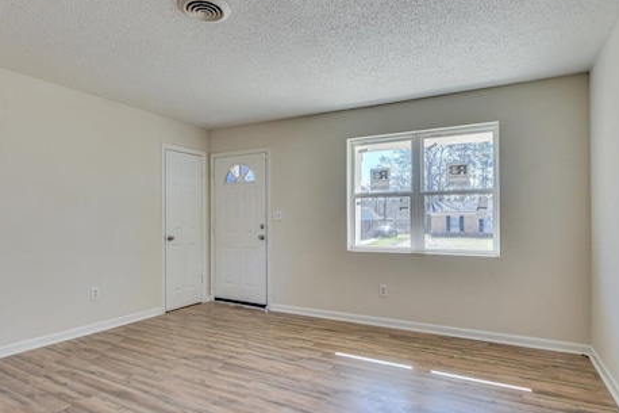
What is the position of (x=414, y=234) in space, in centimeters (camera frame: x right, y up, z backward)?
(110, -31, -383)

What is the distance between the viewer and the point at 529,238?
3.29 meters

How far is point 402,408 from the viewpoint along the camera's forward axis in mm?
2206

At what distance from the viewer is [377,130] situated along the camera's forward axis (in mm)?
4034

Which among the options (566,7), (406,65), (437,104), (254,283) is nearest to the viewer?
(566,7)

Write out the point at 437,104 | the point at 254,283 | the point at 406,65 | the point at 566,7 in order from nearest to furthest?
the point at 566,7, the point at 406,65, the point at 437,104, the point at 254,283

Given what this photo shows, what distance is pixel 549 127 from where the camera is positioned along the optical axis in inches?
128

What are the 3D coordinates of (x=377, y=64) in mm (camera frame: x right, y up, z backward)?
(549, 1129, -2999)

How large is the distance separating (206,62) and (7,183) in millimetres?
2002

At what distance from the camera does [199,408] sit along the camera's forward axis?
2.22 metres

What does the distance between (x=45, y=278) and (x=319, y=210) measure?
9.22 ft

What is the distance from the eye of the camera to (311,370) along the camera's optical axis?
2.78 meters

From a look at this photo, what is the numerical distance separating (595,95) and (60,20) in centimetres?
388

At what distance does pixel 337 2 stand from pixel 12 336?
369 centimetres

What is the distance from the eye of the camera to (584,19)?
2343 millimetres

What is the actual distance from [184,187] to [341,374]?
323cm

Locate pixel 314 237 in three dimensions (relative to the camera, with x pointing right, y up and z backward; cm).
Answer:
(6, -38, -439)

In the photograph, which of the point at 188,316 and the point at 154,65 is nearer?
the point at 154,65

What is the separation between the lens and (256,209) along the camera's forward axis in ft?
15.9

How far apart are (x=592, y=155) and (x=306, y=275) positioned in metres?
3.03

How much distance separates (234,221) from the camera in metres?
5.02

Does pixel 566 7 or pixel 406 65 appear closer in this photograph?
pixel 566 7

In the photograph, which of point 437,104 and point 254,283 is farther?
point 254,283
